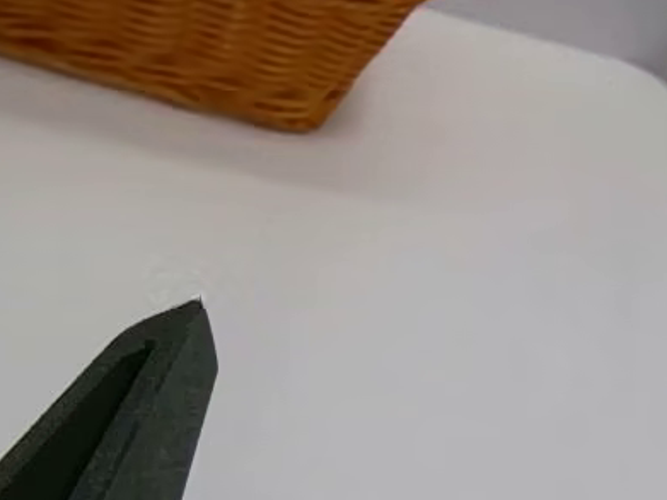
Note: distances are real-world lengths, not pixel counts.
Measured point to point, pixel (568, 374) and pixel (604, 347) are 2.8 centimetres apart.
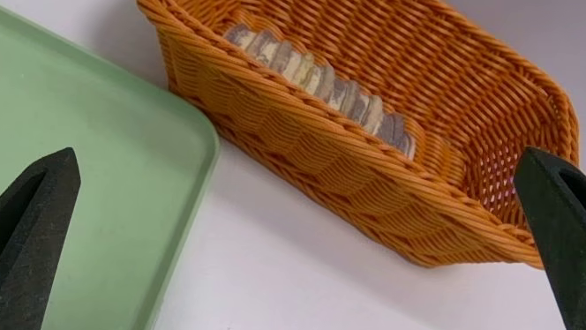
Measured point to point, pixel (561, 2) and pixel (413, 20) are 10.9 centimetres apart.
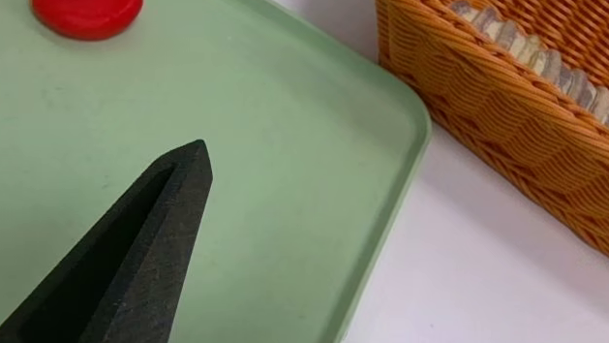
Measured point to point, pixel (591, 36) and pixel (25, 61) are 35.4 centimetres apart.
